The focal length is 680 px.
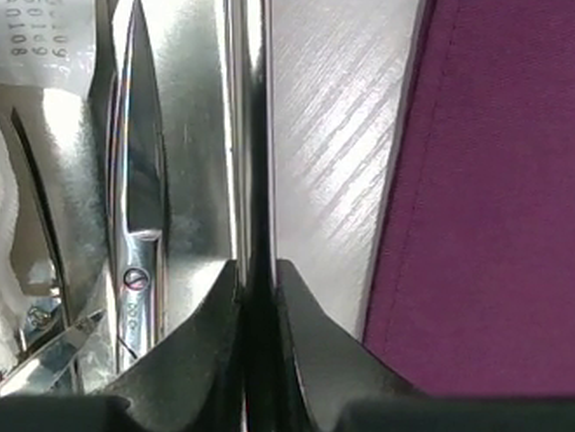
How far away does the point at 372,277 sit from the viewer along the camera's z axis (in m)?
0.17

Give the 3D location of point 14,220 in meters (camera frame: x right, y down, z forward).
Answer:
(-0.054, 0.001, 0.133)

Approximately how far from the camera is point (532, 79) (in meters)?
0.15

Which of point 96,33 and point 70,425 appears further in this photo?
point 96,33

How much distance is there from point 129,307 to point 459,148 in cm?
8.2

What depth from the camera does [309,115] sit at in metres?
0.15

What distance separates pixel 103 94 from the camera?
13.6 cm

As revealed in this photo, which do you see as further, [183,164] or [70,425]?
[183,164]

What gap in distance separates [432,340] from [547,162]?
0.168ft

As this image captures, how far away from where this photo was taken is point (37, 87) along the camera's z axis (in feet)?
0.43

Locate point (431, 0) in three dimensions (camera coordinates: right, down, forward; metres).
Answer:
(0.030, -0.046, 0.142)

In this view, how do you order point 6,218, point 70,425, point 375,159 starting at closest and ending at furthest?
point 70,425
point 6,218
point 375,159

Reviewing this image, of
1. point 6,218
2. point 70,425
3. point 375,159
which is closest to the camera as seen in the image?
point 70,425

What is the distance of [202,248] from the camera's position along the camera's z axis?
156mm

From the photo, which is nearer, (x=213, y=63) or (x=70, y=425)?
(x=70, y=425)

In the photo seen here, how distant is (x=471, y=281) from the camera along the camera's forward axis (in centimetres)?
16.6

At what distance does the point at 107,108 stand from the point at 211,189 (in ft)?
0.10

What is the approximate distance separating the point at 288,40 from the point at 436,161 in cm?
4.3

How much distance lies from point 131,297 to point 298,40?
0.07 m

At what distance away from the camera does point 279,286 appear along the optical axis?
0.409ft

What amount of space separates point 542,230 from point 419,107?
44 millimetres

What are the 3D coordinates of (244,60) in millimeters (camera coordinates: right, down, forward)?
(-9, -32, 139)

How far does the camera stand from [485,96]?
149mm
